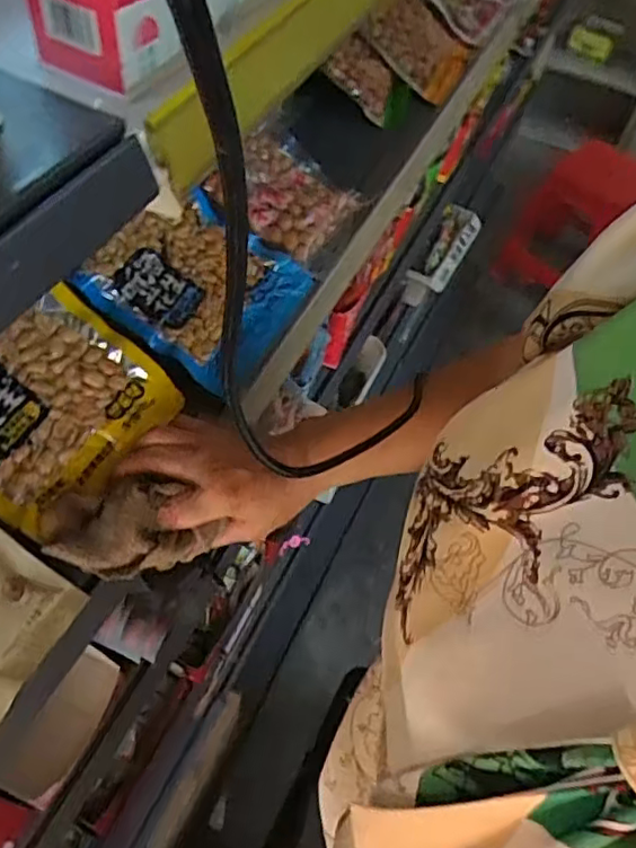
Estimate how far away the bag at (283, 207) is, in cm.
64.5
